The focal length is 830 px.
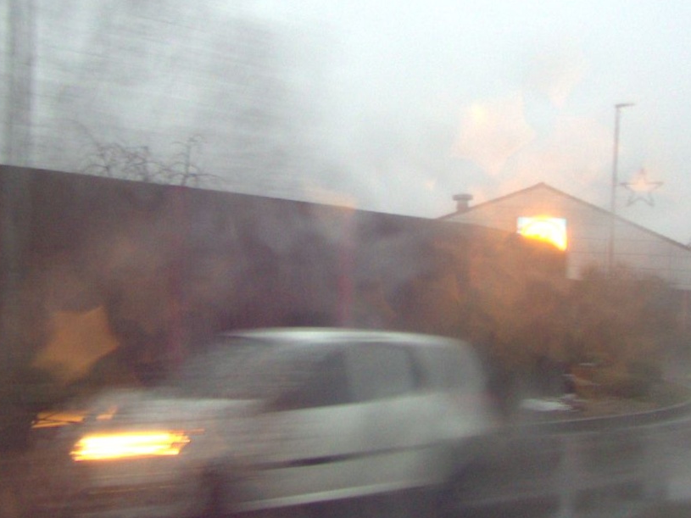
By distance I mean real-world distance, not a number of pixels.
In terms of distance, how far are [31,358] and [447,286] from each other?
13.0 meters

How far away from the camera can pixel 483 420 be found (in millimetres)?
7277

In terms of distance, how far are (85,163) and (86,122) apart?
0.61 ft

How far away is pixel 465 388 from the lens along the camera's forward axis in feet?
23.8

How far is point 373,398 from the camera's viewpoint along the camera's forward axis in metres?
6.49

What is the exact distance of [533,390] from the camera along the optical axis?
15009 mm

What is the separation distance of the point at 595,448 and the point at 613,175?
13.0 m

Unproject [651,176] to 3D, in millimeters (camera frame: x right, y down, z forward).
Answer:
(9641, -2440, 28358)

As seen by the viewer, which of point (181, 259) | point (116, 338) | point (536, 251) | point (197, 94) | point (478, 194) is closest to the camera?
point (116, 338)

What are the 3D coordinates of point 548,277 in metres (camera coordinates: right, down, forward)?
(4.16, 0.40, 18.11)

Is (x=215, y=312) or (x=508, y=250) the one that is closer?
(x=215, y=312)

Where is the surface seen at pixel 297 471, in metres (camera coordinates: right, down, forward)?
(-0.36, 1.51, 6.07)

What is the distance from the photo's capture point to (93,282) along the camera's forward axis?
8.47ft

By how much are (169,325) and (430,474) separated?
4.77 m

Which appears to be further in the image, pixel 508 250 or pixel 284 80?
pixel 508 250

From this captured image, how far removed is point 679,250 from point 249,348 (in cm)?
4483

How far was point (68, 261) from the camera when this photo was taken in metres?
1.82

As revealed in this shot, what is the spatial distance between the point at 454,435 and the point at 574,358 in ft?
41.6

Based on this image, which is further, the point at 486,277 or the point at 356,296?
the point at 486,277

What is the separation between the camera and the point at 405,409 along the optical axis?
6.74m

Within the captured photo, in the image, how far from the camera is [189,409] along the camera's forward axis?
8.80 ft

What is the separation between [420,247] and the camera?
1463 centimetres

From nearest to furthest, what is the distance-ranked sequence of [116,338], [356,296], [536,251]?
[116,338] → [356,296] → [536,251]
